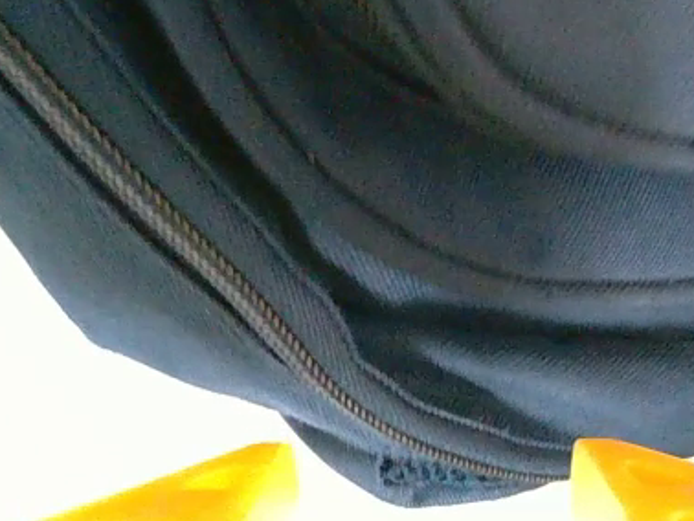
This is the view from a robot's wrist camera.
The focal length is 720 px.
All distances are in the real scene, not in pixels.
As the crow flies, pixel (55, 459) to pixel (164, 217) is 106 mm.
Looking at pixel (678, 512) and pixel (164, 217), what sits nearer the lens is pixel (678, 512).
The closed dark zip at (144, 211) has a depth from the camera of 94 mm.
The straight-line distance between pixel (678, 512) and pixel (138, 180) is 72 mm.
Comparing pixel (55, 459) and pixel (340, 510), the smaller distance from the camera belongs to pixel (55, 459).
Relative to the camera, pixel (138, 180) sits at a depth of 91 mm.
